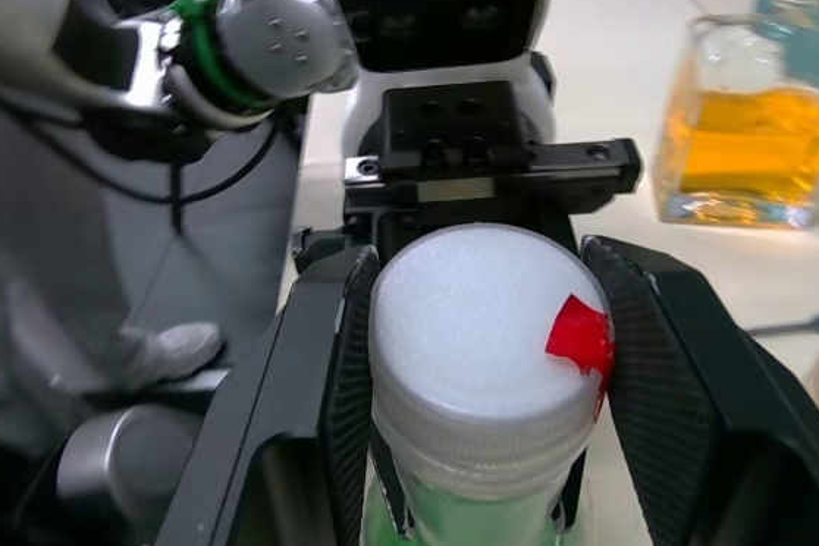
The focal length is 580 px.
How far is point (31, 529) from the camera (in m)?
0.34
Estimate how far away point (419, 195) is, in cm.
13.6
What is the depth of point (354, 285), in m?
0.08
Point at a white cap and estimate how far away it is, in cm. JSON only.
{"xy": [483, 414], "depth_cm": 7.6}
